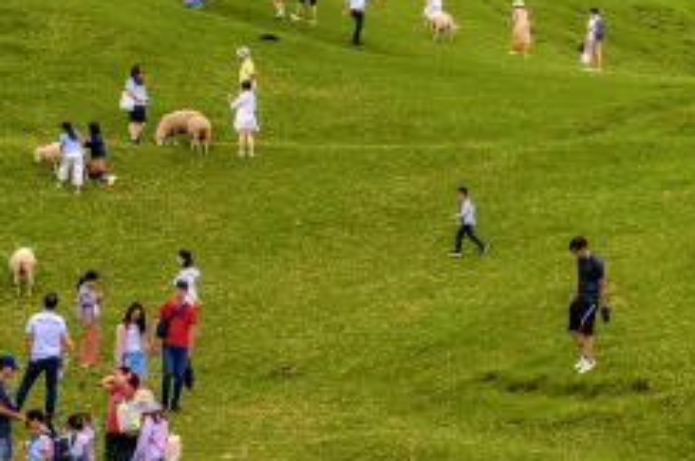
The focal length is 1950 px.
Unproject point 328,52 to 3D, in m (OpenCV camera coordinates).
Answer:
(-0.71, -6.88, 75.40)

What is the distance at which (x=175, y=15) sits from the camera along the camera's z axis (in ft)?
255

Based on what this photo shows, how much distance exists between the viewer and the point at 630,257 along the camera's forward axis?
164 feet

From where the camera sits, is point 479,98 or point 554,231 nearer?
point 554,231

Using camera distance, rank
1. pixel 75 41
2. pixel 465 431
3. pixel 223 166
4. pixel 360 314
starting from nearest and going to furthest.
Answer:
pixel 465 431
pixel 360 314
pixel 223 166
pixel 75 41

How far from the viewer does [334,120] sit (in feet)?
221

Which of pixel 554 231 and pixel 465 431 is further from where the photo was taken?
pixel 554 231

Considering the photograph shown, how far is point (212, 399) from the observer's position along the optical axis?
150 feet

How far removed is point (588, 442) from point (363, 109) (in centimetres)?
3058

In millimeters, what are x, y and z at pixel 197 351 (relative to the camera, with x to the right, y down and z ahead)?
(-3716, 3009, 48985)

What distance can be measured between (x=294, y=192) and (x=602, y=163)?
9.63 m

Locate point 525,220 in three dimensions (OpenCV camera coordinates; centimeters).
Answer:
(507, -28, 5549)

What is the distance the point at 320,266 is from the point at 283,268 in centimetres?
103

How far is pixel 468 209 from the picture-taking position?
52829 millimetres

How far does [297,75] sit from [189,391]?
27.5 metres

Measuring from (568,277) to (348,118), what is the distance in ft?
63.9

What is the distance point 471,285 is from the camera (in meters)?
50.8

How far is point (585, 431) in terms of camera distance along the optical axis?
3993cm

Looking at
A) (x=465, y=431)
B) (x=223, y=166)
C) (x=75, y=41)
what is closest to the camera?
(x=465, y=431)

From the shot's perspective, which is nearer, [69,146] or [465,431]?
[465,431]

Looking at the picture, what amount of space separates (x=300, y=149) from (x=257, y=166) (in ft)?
7.19

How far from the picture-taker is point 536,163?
200 ft

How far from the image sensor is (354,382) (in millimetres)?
45883
